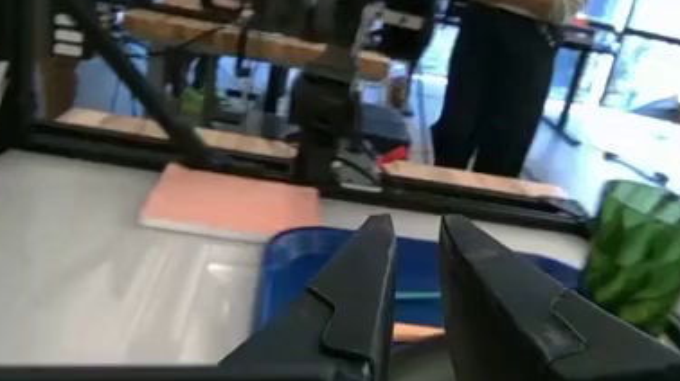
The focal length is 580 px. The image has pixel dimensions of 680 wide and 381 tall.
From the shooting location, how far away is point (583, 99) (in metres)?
4.80

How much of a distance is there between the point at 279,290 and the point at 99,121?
0.42 metres

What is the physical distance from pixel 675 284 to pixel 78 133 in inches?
27.12

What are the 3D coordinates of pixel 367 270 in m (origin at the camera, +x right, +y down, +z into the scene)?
(0.004, 0.011, 0.082)

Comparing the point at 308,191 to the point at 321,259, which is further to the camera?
the point at 308,191

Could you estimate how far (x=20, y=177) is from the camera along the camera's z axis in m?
0.66

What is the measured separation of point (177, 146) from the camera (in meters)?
0.72

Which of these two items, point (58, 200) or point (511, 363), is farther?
point (58, 200)

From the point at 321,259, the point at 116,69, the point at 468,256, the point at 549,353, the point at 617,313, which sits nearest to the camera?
the point at 549,353

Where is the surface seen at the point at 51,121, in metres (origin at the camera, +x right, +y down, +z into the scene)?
(-0.372, -0.091, 0.771)

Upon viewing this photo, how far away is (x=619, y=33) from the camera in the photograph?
4.49 m

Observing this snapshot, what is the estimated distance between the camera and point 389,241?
9.3 cm

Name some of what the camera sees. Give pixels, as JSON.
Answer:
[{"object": "person", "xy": [520, 8]}]

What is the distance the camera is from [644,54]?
4514mm

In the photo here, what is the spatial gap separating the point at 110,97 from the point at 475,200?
1.757ft

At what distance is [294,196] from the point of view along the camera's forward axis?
704mm

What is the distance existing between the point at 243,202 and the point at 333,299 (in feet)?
2.00

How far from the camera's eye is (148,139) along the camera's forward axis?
0.78 m
